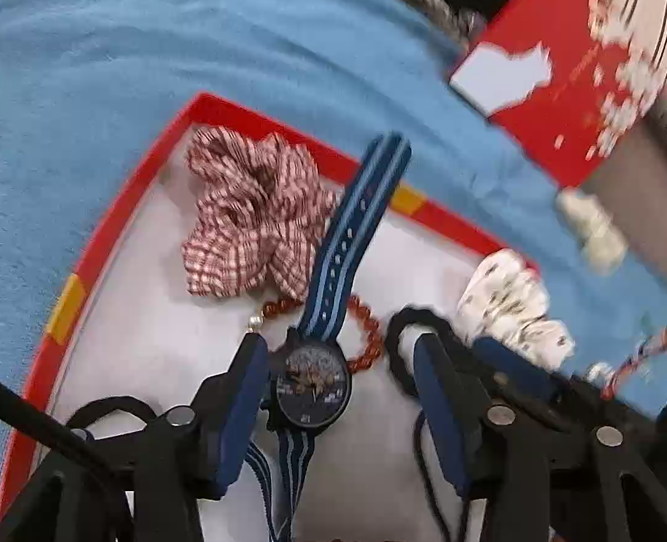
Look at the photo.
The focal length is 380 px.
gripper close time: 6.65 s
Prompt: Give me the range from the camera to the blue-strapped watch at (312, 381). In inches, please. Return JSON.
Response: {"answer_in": 5.8}

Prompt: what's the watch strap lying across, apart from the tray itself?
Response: The strap lies across the reddish-brown bead bracelet.

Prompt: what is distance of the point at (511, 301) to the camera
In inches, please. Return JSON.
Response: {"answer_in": 8.4}

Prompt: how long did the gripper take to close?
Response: The gripper took 6.65 s to close.

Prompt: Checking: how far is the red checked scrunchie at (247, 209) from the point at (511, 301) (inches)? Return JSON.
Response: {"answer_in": 6.4}

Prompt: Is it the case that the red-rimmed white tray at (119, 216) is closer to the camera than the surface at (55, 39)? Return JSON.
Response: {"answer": true}

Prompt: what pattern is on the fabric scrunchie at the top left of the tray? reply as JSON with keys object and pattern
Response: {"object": "scrunchie", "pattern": "checked"}

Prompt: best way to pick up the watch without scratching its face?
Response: grip it gently by the strap

